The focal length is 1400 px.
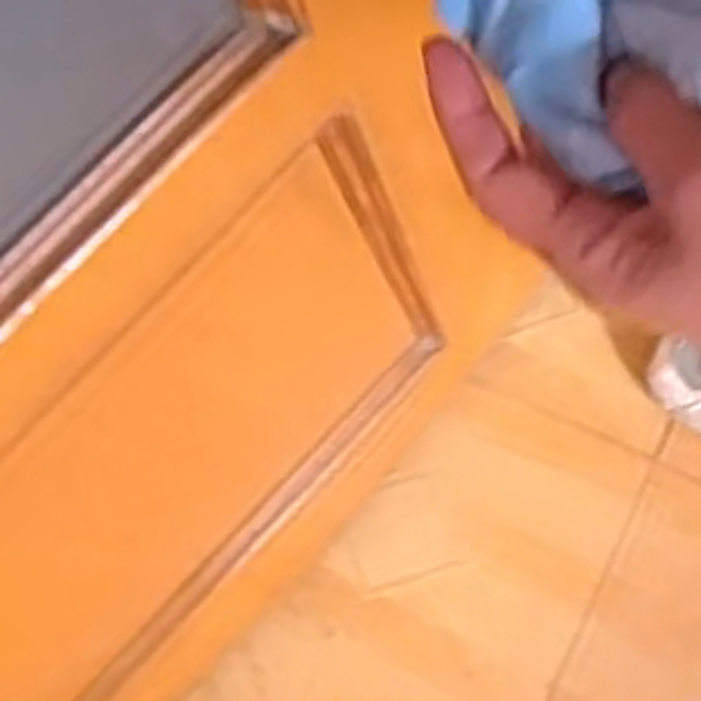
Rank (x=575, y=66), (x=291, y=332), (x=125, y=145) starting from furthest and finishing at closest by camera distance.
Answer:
1. (x=291, y=332)
2. (x=125, y=145)
3. (x=575, y=66)

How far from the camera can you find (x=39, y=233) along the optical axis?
1.740ft

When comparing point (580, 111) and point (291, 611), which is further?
point (291, 611)

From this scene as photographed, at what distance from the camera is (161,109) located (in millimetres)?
533

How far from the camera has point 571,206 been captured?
1.180 ft

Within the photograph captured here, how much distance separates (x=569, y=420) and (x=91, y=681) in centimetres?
45.6

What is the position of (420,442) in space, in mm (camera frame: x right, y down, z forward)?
(62, 81, 1253)

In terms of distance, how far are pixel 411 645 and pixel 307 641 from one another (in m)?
0.09

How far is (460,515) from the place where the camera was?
123.4 centimetres

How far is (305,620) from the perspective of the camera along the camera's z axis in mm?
1234

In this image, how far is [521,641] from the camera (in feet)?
3.96

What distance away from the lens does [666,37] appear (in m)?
0.34

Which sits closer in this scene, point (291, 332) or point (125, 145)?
point (125, 145)

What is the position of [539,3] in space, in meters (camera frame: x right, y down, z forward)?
(0.048, -0.089, 0.352)

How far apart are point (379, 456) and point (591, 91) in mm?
903

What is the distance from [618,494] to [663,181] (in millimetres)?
916

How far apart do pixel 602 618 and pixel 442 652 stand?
0.456ft

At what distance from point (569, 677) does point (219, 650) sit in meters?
0.29

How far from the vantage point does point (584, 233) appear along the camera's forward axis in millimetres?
356

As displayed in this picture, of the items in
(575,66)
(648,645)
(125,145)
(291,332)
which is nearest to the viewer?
(575,66)

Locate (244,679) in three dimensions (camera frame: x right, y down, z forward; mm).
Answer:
(-88, 276, 1223)

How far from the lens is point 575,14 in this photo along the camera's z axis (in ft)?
1.15

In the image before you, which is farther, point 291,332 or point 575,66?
point 291,332
